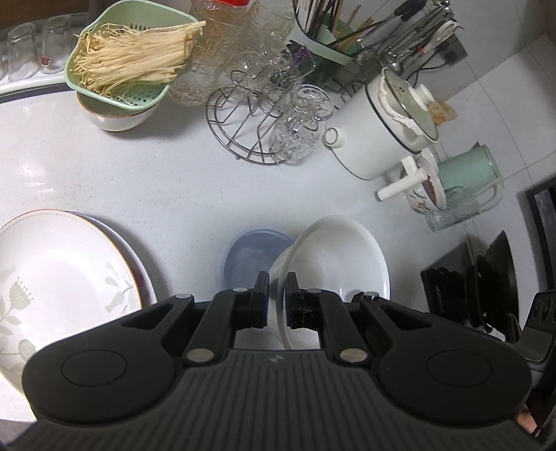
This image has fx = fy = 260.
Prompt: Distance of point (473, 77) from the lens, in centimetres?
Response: ~68.1 cm

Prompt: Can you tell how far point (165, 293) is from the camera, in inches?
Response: ~10.0 in

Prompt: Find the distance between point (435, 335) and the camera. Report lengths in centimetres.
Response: ~6.1 cm

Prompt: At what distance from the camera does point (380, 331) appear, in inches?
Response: ~2.9 in

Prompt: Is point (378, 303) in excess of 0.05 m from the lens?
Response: Yes

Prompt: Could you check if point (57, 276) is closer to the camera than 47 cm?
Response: Yes

